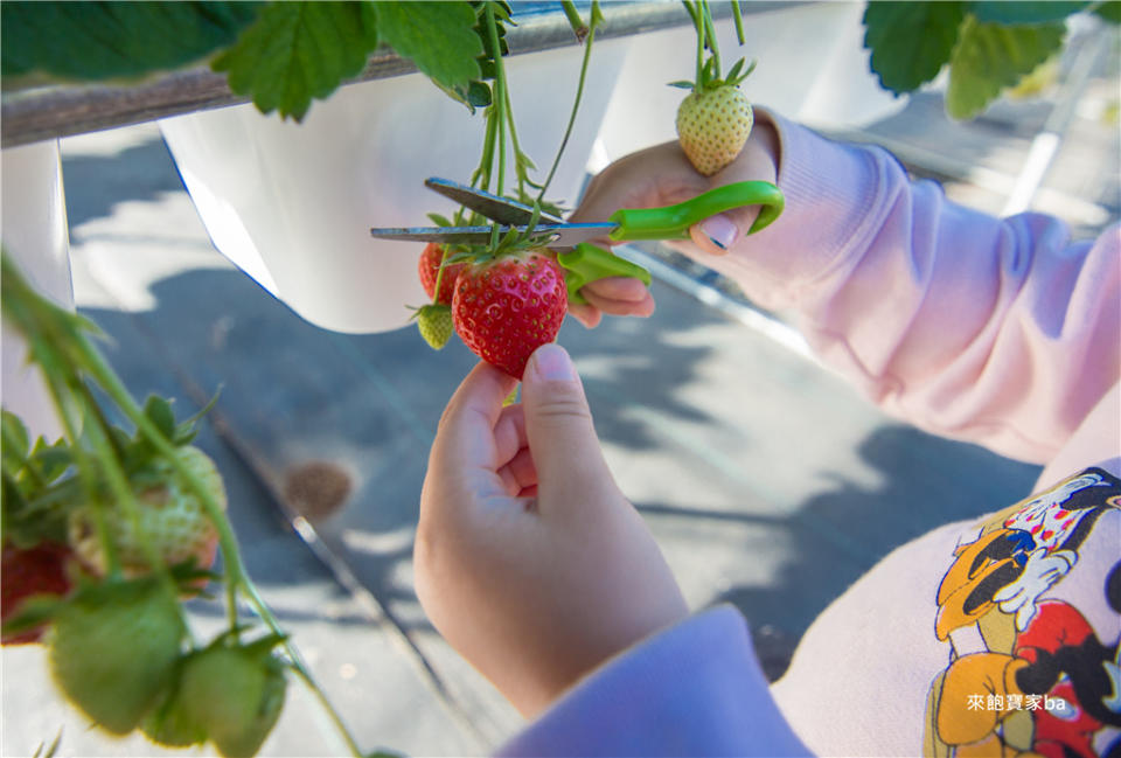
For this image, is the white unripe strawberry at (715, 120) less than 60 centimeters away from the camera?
yes

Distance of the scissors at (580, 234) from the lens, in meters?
0.282 meters

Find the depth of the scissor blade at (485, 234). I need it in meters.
0.258 meters

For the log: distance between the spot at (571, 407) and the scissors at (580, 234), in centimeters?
6.0 centimeters

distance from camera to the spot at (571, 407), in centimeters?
25.0 centimeters

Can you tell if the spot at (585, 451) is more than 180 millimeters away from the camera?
yes

